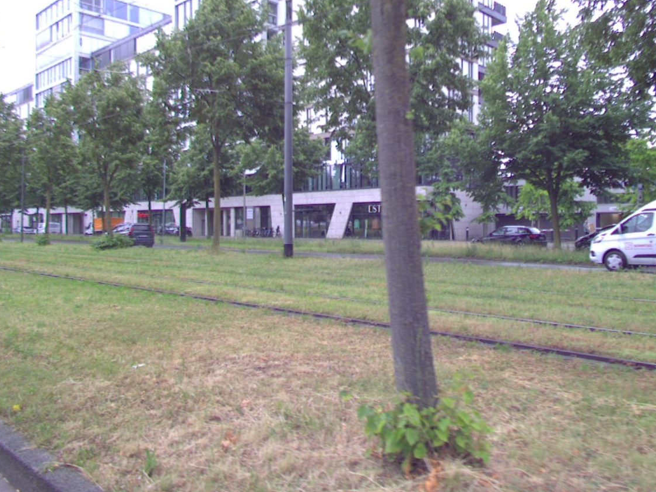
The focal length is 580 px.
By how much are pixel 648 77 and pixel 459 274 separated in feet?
21.3

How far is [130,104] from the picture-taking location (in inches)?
1210

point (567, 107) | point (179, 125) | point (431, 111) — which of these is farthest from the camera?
point (179, 125)

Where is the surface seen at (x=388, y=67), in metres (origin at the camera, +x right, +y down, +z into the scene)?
(0.32, -0.91, 2.98)

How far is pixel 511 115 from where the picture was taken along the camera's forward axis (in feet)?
91.7

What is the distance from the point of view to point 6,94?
47.6m

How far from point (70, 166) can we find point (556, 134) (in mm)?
31113

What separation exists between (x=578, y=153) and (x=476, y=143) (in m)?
4.71

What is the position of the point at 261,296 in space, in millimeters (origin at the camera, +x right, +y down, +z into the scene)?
(-1163, 868, 10732)

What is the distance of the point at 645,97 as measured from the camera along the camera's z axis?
12956mm

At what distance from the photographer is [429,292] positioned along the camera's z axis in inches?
423

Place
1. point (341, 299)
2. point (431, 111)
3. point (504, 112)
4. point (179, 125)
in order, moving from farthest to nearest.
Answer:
point (179, 125), point (504, 112), point (431, 111), point (341, 299)

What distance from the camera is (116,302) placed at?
10.4 meters

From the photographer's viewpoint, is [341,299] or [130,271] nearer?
[341,299]

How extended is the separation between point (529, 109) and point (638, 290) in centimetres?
1499

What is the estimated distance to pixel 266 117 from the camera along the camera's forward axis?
24.4 m

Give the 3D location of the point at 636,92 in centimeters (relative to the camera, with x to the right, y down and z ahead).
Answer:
(728, -351, 1290)

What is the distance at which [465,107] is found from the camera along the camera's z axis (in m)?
18.8

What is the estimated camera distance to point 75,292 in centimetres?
1208

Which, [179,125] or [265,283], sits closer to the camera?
[265,283]

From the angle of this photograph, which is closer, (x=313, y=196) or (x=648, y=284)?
(x=648, y=284)

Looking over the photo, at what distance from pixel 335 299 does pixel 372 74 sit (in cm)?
733

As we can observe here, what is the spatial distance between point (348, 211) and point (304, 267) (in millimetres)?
36545
